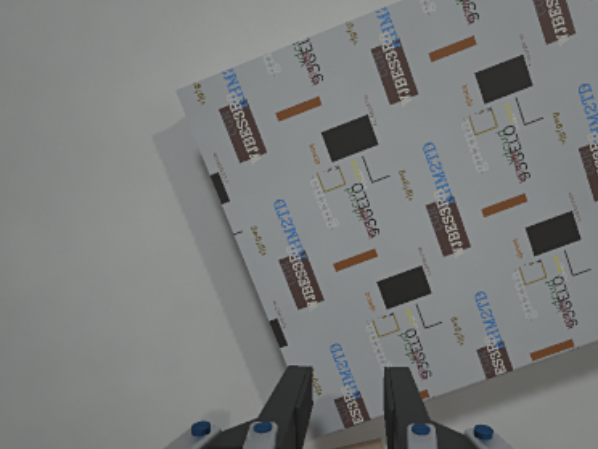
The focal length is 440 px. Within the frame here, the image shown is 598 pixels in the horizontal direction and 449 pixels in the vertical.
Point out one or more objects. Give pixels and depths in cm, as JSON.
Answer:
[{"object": "book", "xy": [521, 156], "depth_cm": 16.0}]

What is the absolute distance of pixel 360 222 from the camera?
0.170 metres

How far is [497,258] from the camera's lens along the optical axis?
0.162m

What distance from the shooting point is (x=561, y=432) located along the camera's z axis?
0.586 feet

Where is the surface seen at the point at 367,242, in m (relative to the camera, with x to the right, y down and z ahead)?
(0.028, 0.007, 0.170)

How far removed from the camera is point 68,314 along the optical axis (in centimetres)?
21.2

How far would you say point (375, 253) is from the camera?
17.0 cm

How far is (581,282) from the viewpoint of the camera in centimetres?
15.8

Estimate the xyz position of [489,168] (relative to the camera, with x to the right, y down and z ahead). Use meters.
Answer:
(0.074, -0.022, 0.162)

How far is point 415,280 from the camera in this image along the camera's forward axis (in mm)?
168

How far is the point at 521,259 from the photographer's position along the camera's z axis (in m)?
0.161
